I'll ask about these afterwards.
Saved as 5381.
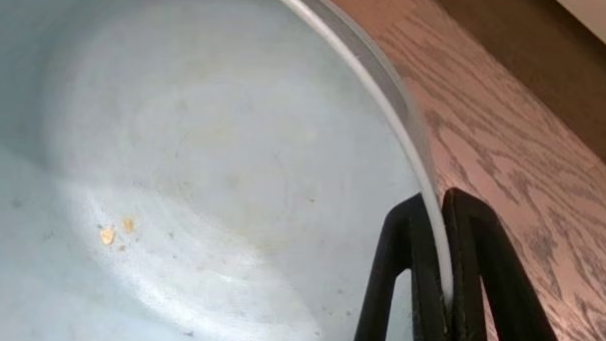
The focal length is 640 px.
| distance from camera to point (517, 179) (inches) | 30 |
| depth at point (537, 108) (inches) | 31 |
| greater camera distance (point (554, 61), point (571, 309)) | point (554, 61) |
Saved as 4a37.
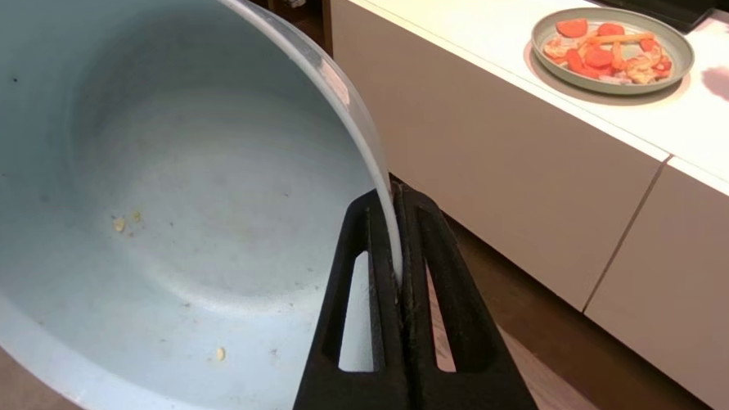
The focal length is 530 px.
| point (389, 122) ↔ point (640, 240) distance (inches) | 18 |
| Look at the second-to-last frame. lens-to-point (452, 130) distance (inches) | 31 |
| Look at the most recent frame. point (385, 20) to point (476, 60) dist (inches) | 7 |
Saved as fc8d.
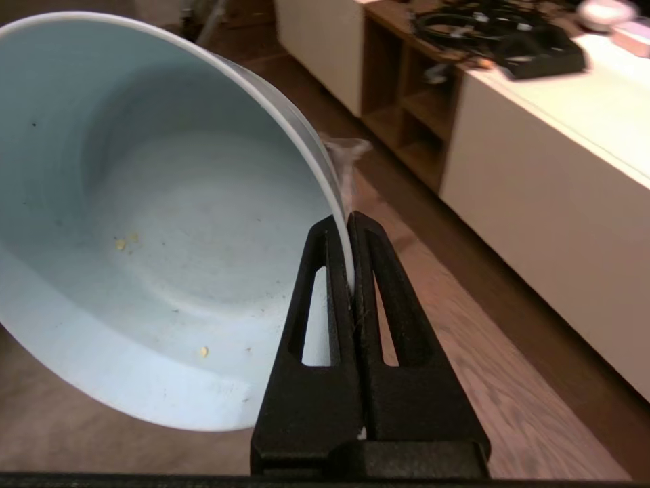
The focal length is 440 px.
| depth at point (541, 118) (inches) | 27 |
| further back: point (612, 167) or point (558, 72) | point (558, 72) |
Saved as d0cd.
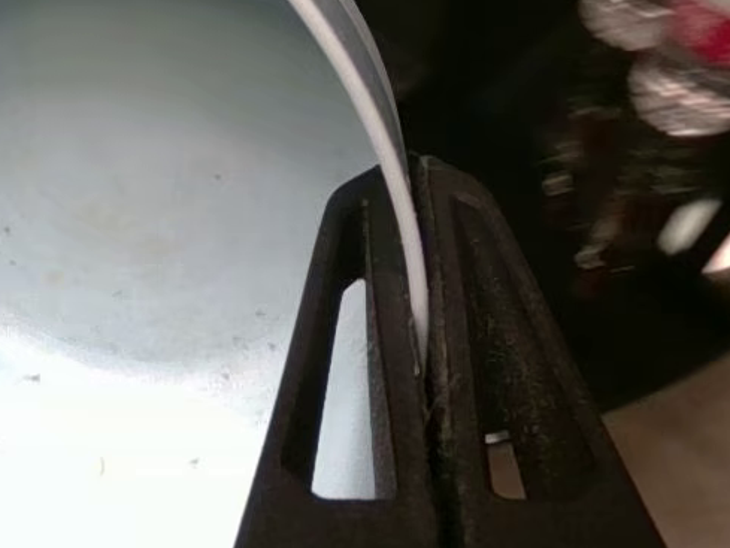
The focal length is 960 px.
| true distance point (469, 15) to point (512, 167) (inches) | 5 |
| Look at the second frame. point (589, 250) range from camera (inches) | 29 |
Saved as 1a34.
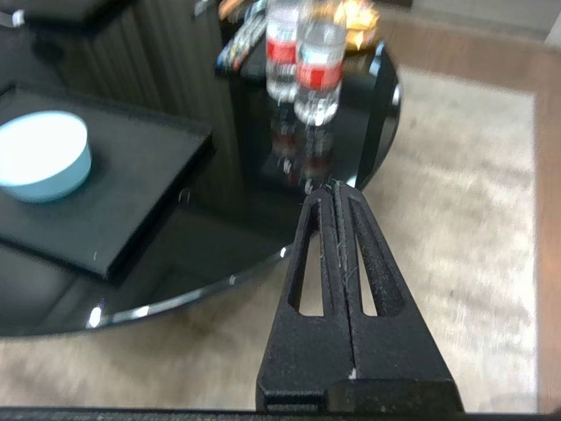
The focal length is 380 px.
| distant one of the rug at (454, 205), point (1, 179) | rug at (454, 205) |
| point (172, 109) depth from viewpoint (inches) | 23 |
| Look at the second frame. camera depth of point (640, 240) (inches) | 26 |
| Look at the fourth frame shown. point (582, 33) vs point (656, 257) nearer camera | point (656, 257) |
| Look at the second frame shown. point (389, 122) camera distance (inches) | 37 |
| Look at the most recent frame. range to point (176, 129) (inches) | 22 |
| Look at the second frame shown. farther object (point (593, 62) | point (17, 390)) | point (17, 390) |
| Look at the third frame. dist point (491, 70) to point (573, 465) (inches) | 27 |
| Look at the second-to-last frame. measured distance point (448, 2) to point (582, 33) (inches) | 4 |
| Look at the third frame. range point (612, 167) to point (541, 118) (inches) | 5 |
